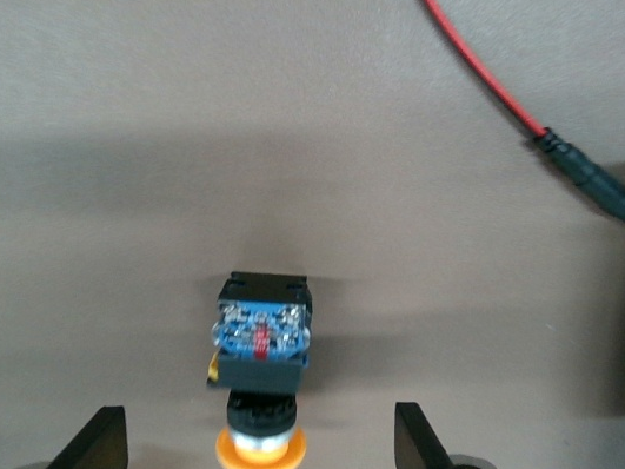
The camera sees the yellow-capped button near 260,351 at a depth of 16.8 centimeters.
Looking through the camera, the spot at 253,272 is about 18.8 centimeters away.
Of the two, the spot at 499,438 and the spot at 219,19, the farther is the spot at 499,438.
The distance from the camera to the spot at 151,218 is 18.0 centimeters.
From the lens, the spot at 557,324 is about 19.4 centimeters away.
